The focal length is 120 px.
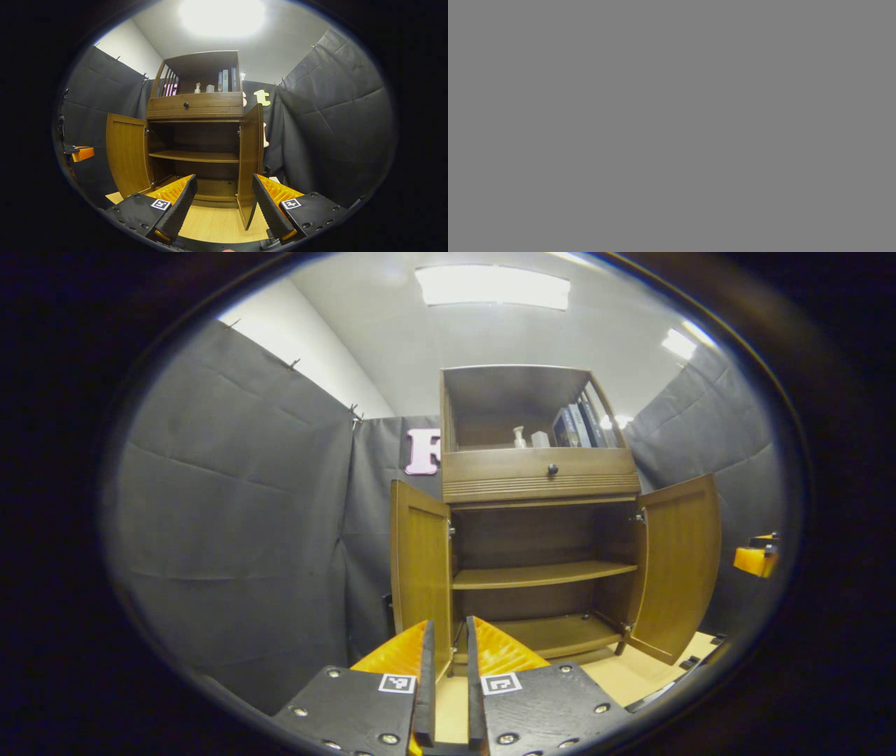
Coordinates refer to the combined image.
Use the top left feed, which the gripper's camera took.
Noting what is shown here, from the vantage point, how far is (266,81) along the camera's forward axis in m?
1.447

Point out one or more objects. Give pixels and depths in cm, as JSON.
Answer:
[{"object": "small pump bottle", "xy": [197, 89], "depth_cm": 79.8}, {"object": "wooden shoe cabinet", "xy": [196, 139], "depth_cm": 88.1}, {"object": "dark knob", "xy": [186, 105], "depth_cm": 52.9}]

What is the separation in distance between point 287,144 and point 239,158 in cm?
78.5

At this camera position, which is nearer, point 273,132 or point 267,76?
point 273,132

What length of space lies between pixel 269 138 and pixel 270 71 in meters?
1.184

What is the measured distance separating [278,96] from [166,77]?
4.343 ft

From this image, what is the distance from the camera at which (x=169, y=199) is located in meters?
0.074

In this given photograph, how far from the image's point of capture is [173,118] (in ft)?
1.766

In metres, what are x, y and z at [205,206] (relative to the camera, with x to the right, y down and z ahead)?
(-0.124, 0.545, 0.525)

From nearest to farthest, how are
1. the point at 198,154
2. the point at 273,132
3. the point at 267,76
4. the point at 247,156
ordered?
the point at 247,156 → the point at 198,154 → the point at 273,132 → the point at 267,76

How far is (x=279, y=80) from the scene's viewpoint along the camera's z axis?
144.6 centimetres

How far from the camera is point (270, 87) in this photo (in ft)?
4.614

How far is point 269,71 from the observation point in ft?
4.755

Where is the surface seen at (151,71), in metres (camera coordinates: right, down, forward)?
(-1.133, -1.004, 1.232)

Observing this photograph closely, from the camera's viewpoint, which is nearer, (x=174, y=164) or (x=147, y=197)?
(x=147, y=197)

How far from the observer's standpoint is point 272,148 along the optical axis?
117.2 cm

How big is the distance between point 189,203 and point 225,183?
0.795m

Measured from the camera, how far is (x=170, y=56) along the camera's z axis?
4.186 feet
